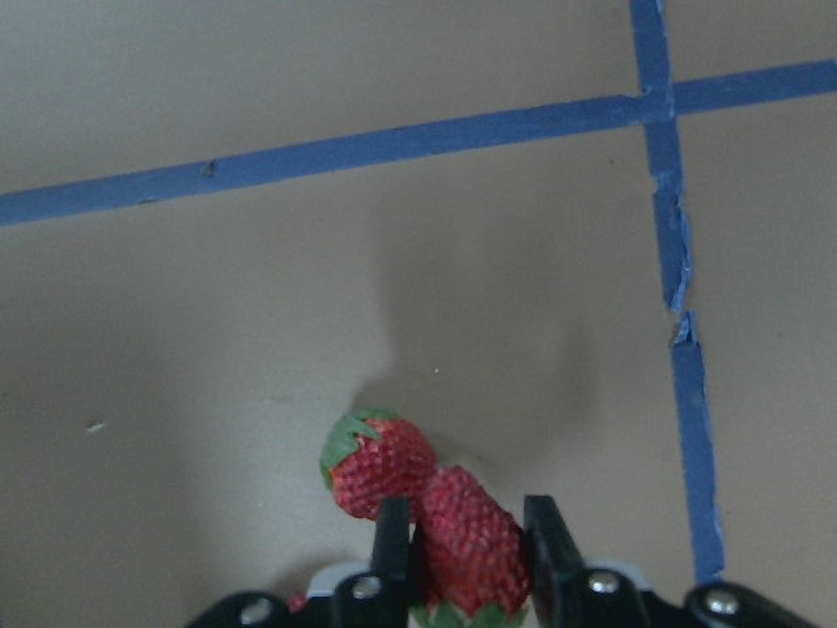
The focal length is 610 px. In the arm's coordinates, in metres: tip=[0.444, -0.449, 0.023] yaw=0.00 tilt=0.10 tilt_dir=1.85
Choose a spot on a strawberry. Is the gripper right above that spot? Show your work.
Strawberry: at (375, 457)
Spot straight below the gripper: (466, 534)
Gap right in the picture ≈ -0.024 m
Gap up in the picture ≈ 0.020 m
Picture right, in the arm's axes = (cos(yaw), sin(yaw)) = (cos(0.00), sin(0.00)) = (1.000, 0.000)
Picture up, in the arm's axes = (-sin(yaw), cos(yaw)) = (0.000, 1.000)
Move = gap right × picture right + gap up × picture up = -0.024 × (1.000, 0.000) + 0.020 × (0.000, 1.000) = (-0.024, 0.020) m
Goal = tip + move = (0.444, -0.449) + (-0.024, 0.020) = (0.420, -0.429) m
Length of the move = √((-0.024)² + 0.020²) = 0.031 m
Lined up (within 0.02 m)? 0.031 ≥ 0.02, so no
